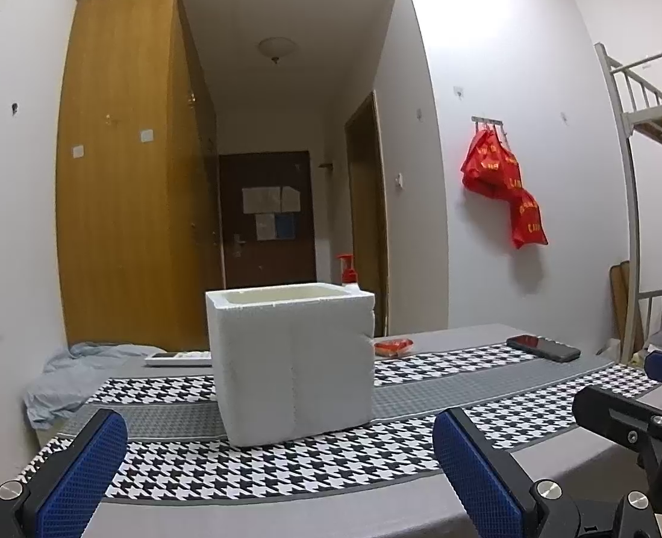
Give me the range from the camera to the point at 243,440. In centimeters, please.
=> Roughly 36.6 centimeters from the viewpoint.
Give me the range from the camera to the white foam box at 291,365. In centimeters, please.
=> Roughly 38.1 centimeters from the viewpoint.
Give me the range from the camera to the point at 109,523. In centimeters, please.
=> Roughly 21.3 centimeters from the viewpoint.
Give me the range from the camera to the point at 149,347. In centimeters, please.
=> Roughly 145.7 centimeters from the viewpoint.
